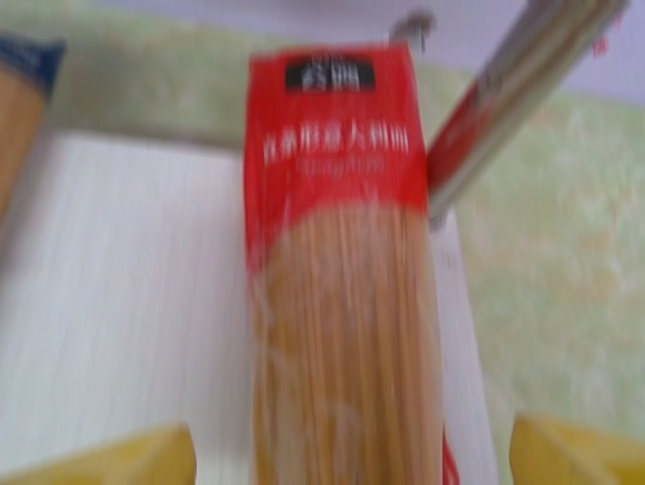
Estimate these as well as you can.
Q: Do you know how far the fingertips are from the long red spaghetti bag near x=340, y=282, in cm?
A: 6.1
